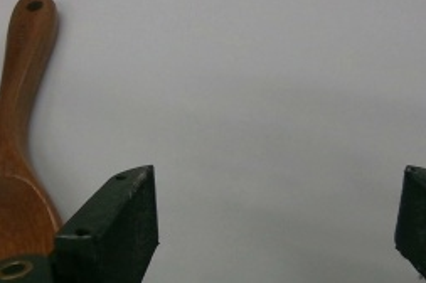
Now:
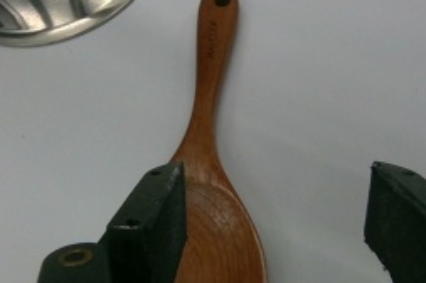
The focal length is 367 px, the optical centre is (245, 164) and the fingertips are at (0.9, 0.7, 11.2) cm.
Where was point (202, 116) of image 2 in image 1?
[3, 111]
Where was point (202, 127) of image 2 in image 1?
[2, 120]
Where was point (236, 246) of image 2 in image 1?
[34, 234]
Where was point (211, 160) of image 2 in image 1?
[8, 151]
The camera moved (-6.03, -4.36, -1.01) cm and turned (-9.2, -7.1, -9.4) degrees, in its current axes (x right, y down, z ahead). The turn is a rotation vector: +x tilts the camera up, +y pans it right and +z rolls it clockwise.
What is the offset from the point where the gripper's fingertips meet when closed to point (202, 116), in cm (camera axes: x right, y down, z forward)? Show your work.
Same point in image 1: (3, 111)
Lens distortion: small
Corrected for the turn = (3, 111) rotated by (9.2, 7.1, 9.4) degrees = (71, 20)
Parallax in x = 71 − 202 = -131 px
Pixels from centre = 71 − 245 = -174 px
Depth = (focal length × move right − pixels from centre × move ahead) / parallax = (367 × (-6.03) − (-174) × (-1.01)) / (-131) = (-2213.01 − 175.74) / (-131) = -2388.75 / (-131) = 18.2 cm
Right of the camera = (x − centre x) × depth / focal length = (202 − 245) × 18.2 / 367 = -2.1 cm
Down from the camera = (y − centre y) × depth / focal length = (116 − 164) × 18.2 / 367 = -2.4 cm
Offset = (right, down, depth) − fingertips = (-2.1, -2.4, 18.2) − (0.9, 0.7, 11.2) = (-3.0, -3.1, 7.0) cm
Between the fingers? no
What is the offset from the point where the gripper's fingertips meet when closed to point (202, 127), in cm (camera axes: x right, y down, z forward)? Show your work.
Same point in image 1: (2, 120)
Lens distortion: small
Corrected for the turn = (2, 120) rotated by (9.2, 7.1, 9.4) degrees = (69, 29)
Parallax in x = 69 − 202 = -133 px
Pixels from centre = 69 − 245 = -176 px
Depth = (focal length × move right − pixels from centre × move ahead) / parallax = (367 × (-6.03) − (-176) × (-1.01)) / (-133) = (-2213.01 − 177.76) / (-133) = -2390.77 / (-133) = 18.0 cm
Right of the camera = (x − centre x) × depth / focal length = (202 − 245) × 18.0 / 367 = -2.1 cm
Down from the camera = (y − centre y) × depth / focal length = (127 − 164) × 18.0 / 367 = -1.8 cm
Offset = (right, down, depth) − fingertips = (-2.1, -1.8, 18.0) − (0.9, 0.7, 11.2) = (-3.0, -2.5, 6.8) cm
Between the fingers? no
